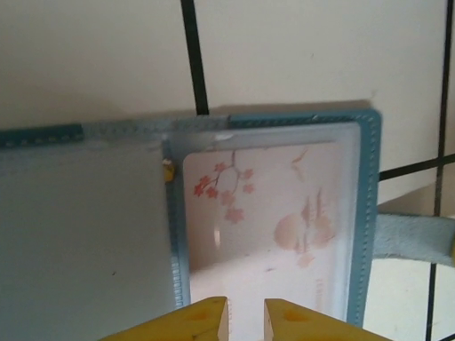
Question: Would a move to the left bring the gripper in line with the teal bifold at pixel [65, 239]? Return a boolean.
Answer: True

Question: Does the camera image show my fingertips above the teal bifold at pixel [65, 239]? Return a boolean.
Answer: False.

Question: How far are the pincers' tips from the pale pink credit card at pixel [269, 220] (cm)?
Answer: ~3.4 cm.

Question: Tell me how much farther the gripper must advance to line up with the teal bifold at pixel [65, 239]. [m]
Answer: ~0.016 m.

